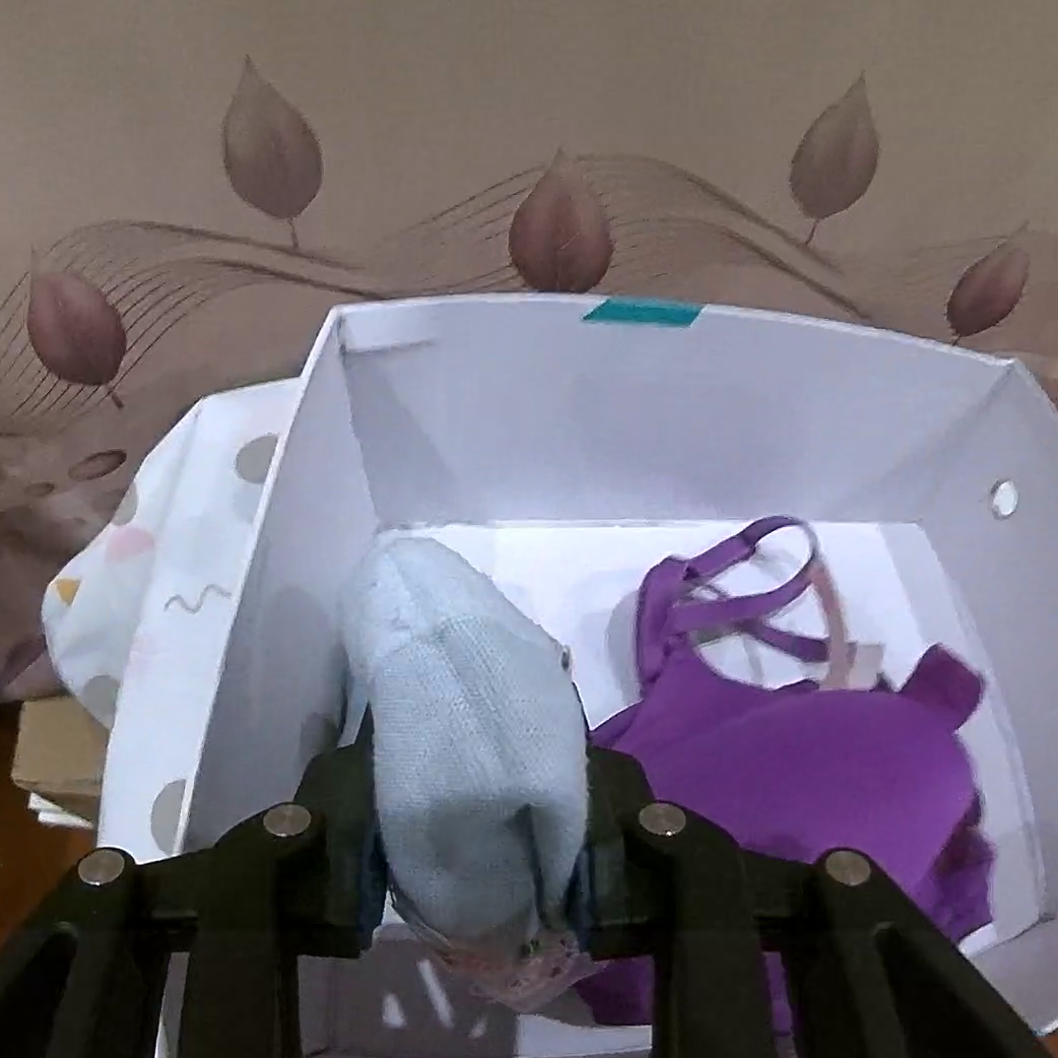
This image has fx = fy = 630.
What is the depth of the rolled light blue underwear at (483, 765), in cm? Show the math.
Actual size ≈ 3.1 cm
Edge pixels: (374, 790), (587, 742)
Size in pixels = √((587 - 374)² + (790 - 742)²) = 218 px
Distance = focal length × actual size / size in pixels = 630 × 3.1 / 218 = 9.0 cm
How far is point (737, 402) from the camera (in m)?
0.23
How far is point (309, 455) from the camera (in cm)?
19.0
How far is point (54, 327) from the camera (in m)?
0.31
